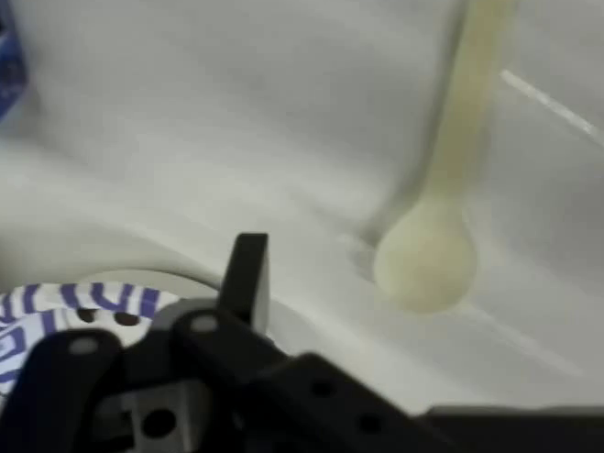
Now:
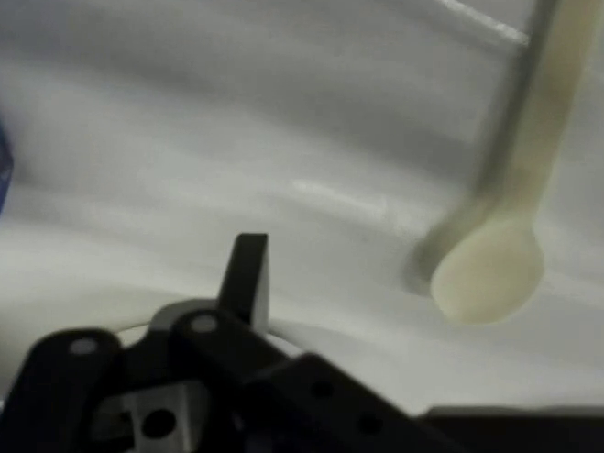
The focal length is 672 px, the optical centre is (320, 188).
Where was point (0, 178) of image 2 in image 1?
[10, 89]
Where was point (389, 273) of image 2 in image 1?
[335, 254]
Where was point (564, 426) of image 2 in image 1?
on the gripper
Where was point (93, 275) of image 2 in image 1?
[83, 211]
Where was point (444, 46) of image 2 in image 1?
[376, 26]
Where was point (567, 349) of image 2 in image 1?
[512, 373]
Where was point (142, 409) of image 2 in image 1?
on the gripper
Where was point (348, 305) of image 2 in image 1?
[303, 283]
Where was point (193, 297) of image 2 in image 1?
[166, 249]
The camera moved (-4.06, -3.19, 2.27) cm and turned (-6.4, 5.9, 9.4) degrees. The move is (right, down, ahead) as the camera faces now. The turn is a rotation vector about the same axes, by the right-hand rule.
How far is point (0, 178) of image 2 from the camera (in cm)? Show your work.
Match in image 1: (10, 89)
Lens distortion: small
Corrected for the turn = (10, 89) rotated by (6.4, -5.9, -9.4) degrees = (-105, 66)
Disparity in y = 66 - 178 = -112 px
Pixels from centre = 66 - 188 = -122 px
Depth = (focal length * move down - pixels from centre * move ahead) / disparity = (672 * (-3.19) - (-122) * 2.27) / (-112) = (-2143.68 - (-276.94)) / (-112) = -1866.74 / (-112) = 16.7 cm
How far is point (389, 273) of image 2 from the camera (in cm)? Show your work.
Match in image 1: (335, 254)
Lens distortion: small
Corrected for the turn = (335, 254) rotated by (6.4, -5.9, -9.4) degrees = (270, 181)
Disparity in x = 270 - 389 = -119 px
Pixels from centre = 270 - 320 = -50 px
Depth = (focal length * move right - pixels from centre * move ahead) / disparity = (672 * (-4.06) - (-50) * 2.27) / (-119) = (-2728.32 - (-113.5)) / (-119) = -2614.82 / (-119) = 22.0 cm
